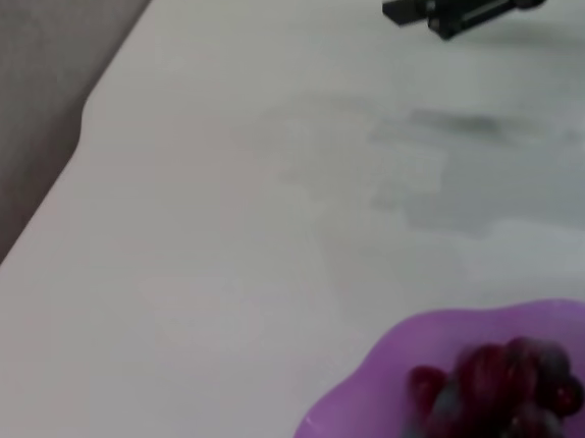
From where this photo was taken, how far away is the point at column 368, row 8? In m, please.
0.490 meters

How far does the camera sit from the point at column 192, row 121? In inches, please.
19.5 inches

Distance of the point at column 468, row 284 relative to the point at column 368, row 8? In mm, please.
247 millimeters

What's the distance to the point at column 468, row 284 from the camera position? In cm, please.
35.4 centimeters

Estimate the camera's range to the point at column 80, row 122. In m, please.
0.565 meters

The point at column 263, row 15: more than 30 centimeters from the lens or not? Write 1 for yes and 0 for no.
1

